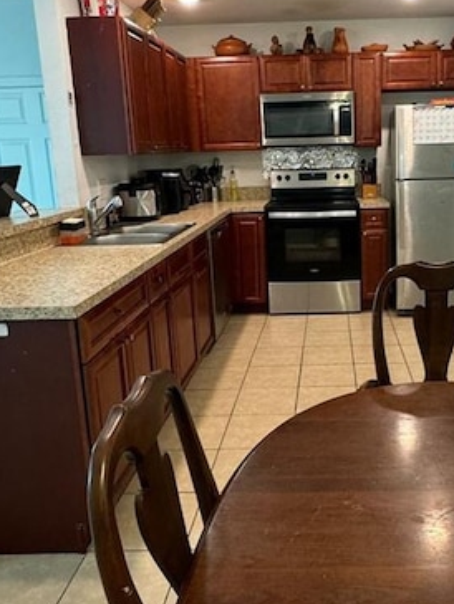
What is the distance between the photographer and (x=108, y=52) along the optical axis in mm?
3291

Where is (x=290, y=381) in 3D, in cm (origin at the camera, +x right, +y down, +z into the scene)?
(41, 45, 330)

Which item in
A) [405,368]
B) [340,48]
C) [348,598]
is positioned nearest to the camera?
[348,598]

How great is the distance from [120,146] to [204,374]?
1474 mm

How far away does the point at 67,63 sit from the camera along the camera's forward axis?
10.8ft

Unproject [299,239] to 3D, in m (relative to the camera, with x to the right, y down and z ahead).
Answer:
(0.60, -0.51, 4.31)

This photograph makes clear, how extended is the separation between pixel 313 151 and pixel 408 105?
0.86 meters

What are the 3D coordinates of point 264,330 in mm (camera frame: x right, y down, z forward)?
(324, 192, 4258)

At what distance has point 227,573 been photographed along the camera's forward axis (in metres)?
0.89

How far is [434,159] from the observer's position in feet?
12.9

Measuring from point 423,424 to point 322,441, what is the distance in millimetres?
240

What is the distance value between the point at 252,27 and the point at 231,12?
0.45m

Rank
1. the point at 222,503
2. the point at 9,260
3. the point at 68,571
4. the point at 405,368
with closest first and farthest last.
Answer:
the point at 222,503 < the point at 68,571 < the point at 9,260 < the point at 405,368

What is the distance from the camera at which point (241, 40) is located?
4550 mm

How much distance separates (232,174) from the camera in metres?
4.99

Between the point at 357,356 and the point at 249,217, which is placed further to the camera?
the point at 249,217

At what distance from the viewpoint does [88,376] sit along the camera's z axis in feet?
6.63

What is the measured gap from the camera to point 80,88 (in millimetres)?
3360

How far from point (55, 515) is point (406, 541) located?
1.51 metres

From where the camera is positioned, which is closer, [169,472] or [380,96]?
[169,472]

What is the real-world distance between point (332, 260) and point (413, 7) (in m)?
2.13

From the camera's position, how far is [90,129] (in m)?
3.43

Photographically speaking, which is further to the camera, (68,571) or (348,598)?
(68,571)
